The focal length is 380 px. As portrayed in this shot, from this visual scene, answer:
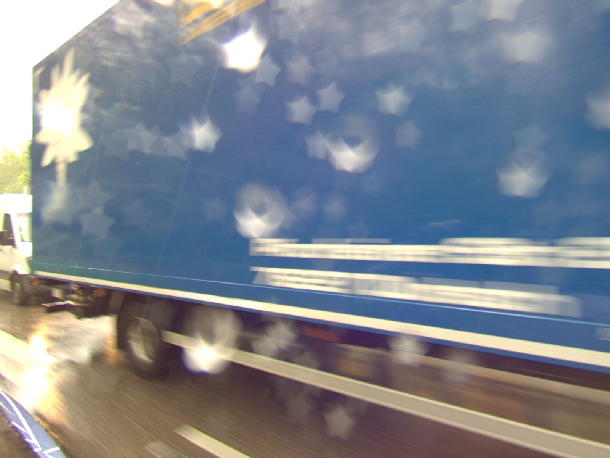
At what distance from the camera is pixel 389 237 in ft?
6.62

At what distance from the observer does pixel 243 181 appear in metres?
2.84

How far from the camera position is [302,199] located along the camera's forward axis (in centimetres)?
253

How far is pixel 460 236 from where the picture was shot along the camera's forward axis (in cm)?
187

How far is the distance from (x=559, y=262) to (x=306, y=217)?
142cm

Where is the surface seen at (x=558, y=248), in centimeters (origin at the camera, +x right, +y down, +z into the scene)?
(109, 8, 160)

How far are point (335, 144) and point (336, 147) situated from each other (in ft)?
0.06

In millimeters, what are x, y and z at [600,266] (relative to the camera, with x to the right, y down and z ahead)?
(1204, 147, 1498)

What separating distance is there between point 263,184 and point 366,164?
0.84 metres

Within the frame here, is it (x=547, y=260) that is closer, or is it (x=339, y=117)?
(x=547, y=260)

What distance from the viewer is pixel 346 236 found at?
2273 mm

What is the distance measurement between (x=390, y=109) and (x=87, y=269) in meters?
4.09

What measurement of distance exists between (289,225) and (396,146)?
867mm

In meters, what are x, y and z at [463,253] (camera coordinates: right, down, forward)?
(0.78, 0.12, 1.84)

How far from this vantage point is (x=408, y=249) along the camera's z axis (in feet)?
6.41

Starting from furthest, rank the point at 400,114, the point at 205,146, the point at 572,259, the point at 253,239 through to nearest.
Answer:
the point at 205,146 → the point at 253,239 → the point at 400,114 → the point at 572,259

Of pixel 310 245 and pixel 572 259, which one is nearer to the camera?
pixel 572 259

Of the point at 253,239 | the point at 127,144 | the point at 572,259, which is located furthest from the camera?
the point at 127,144

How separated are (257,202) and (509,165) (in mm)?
1646

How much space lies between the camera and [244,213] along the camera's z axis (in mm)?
2826

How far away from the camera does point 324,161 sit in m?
2.41

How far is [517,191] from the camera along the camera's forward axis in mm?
1697

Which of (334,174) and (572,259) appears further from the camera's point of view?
(334,174)
